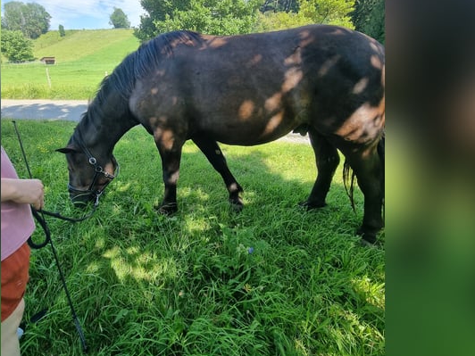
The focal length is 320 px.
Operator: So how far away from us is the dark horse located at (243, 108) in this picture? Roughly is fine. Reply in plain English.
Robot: Along the camera's viewing axis, the dark horse located at (243, 108) is 7 feet out.
